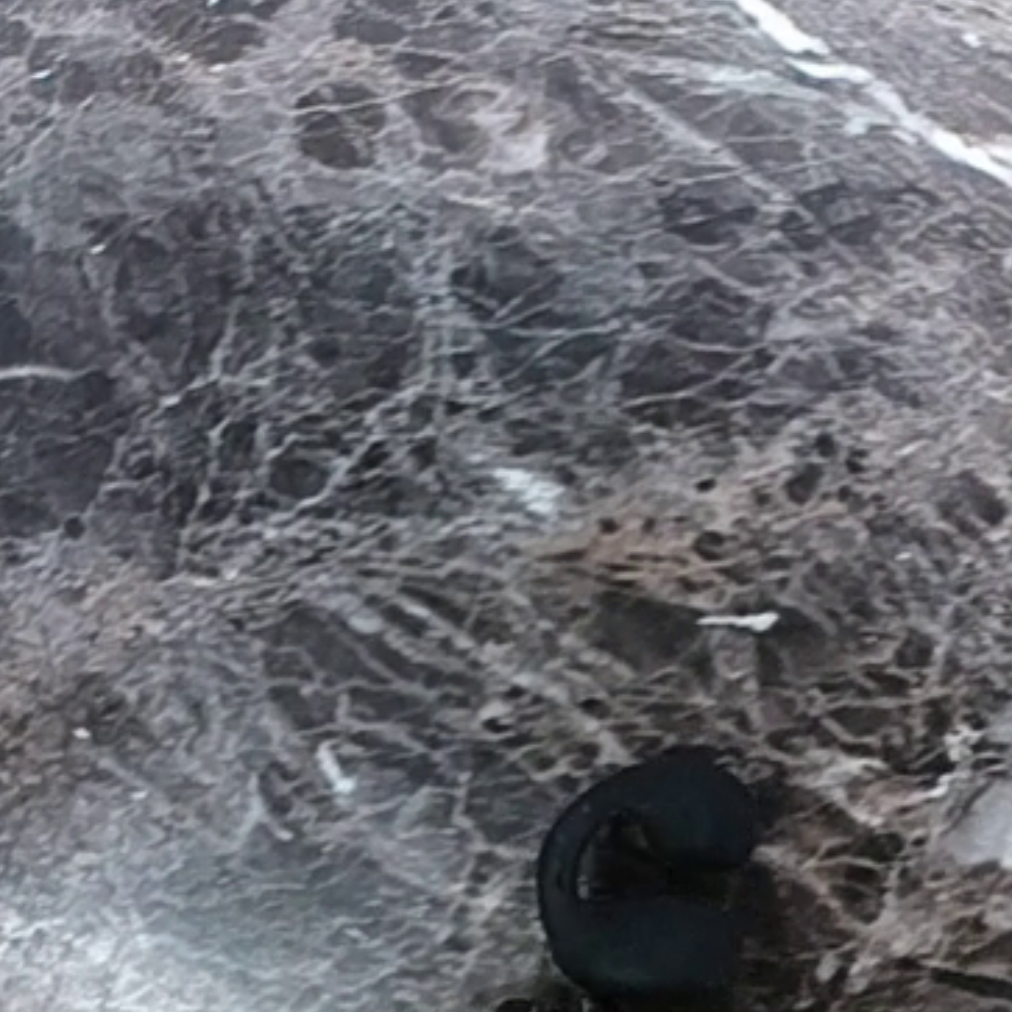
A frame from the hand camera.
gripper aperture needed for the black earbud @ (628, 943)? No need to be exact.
2 cm
